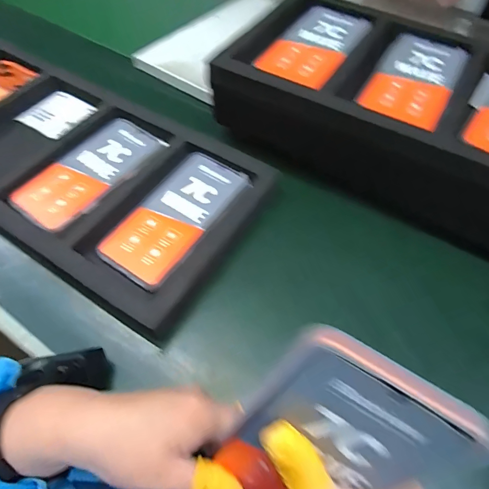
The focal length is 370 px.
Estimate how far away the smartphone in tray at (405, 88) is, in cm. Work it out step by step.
Opposite edges: (430, 40), (393, 119)
Actual span ≈ 9.1 cm
Span in the image = sqrt((430 - 393)^2 + (119 - 40)^2) = 87 px
Distance from the camera = focal length * actual span / span in the image = 370 * 9.1 / 87 = 38.7 cm
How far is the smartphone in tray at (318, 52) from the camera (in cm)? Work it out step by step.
Opposite edges: (252, 64), (370, 24)
Actual span ≈ 14.2 cm
Span in the image = sqrt((370 - 252)^2 + (64 - 24)^2) = 125 px
Distance from the camera = focal length * actual span / span in the image = 370 * 14.2 / 125 = 42.0 cm
